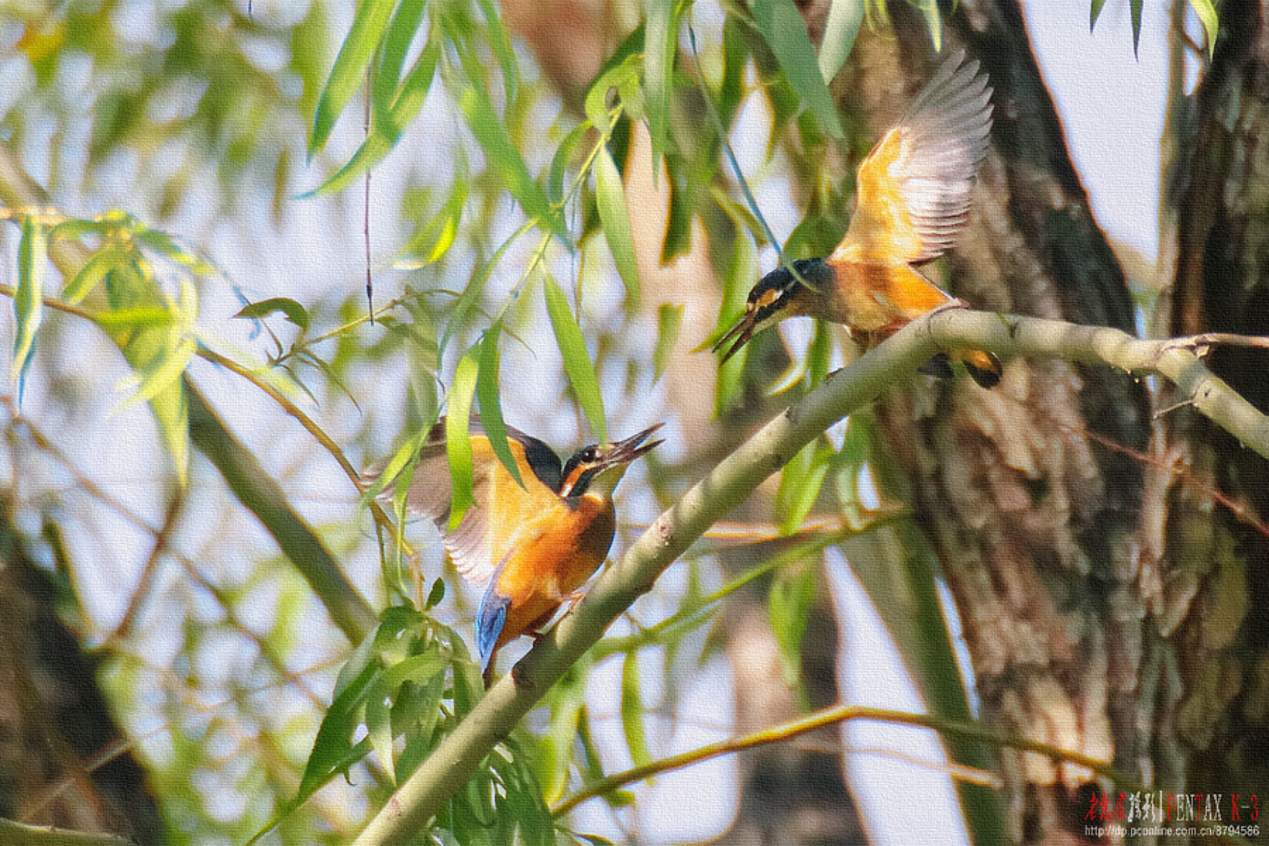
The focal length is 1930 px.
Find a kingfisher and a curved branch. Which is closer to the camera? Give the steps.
Kingfisher: at (894, 229), depth ≈ 77.3 cm
Curved branch: at (839, 718), depth ≈ 90.6 cm
Comparison: 77.3 < 90.6
Answer: kingfisher
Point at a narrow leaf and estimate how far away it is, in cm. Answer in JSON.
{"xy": [28, 296], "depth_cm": 81.2}
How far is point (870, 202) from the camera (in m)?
0.783
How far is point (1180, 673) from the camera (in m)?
0.911
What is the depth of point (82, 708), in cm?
103.6
